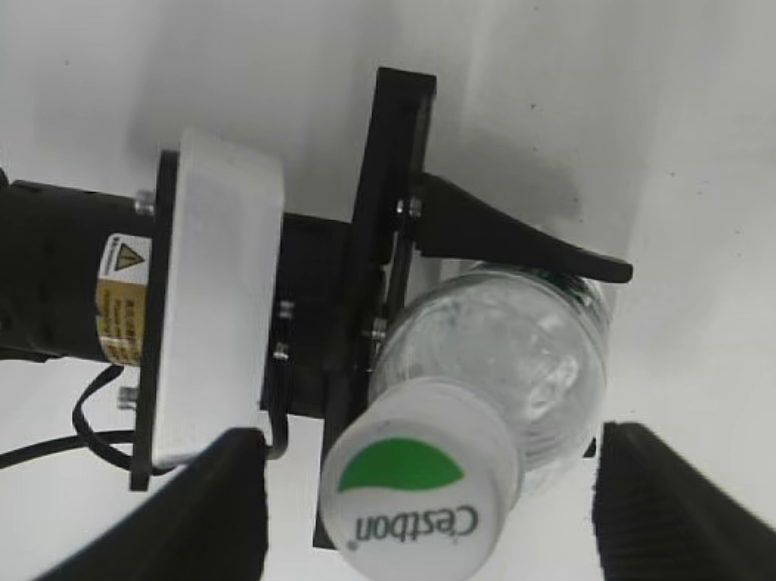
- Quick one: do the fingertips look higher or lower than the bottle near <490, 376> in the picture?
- Lower.
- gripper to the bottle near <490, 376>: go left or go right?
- Right.
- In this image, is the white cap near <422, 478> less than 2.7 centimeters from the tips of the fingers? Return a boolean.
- True
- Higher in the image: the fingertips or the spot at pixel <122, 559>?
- The fingertips.
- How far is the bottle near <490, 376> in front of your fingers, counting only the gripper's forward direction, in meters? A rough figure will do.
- 0.04 meters.
